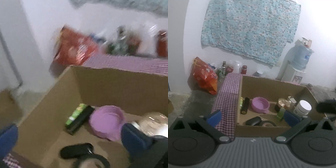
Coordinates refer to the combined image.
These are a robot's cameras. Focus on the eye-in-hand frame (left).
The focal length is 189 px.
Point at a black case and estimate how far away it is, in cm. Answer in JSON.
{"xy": [76, 150], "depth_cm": 39.2}
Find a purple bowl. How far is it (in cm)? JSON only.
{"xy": [107, 123], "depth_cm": 42.8}
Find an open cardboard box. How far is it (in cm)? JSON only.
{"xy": [142, 86], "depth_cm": 38.7}
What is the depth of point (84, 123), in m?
0.465
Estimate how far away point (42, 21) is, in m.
1.208
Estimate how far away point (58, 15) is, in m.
1.351
